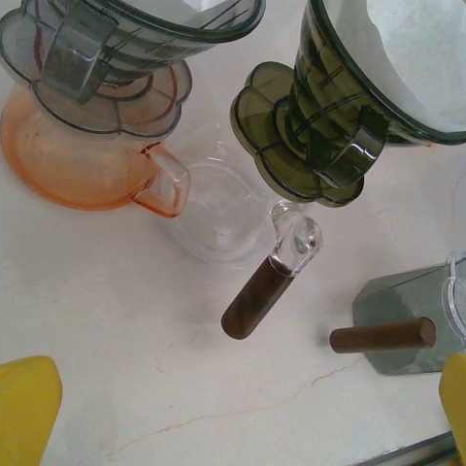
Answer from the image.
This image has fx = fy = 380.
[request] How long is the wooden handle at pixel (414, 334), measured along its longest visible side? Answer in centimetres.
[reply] Probably 8.1 cm.
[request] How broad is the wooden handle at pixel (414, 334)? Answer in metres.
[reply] Looks like 0.017 m.
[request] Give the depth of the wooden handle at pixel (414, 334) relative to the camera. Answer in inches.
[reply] Roughly 9.8 in.
